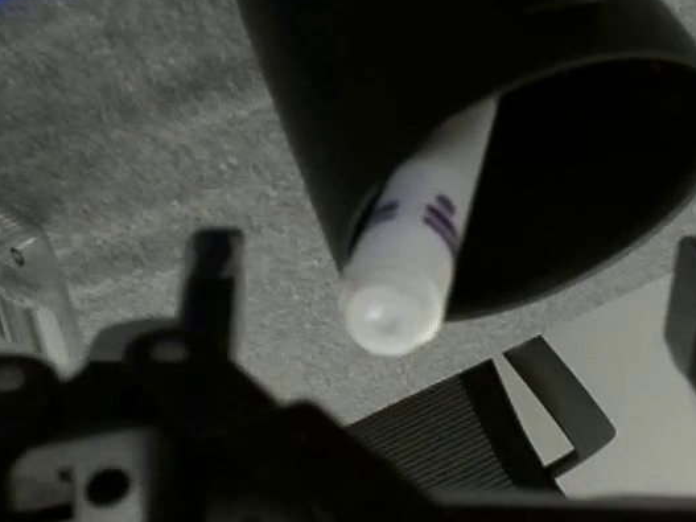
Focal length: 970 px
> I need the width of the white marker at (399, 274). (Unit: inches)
Around 0.6 inches, I'd say.
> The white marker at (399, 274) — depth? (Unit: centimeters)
That's 15.1 centimeters.
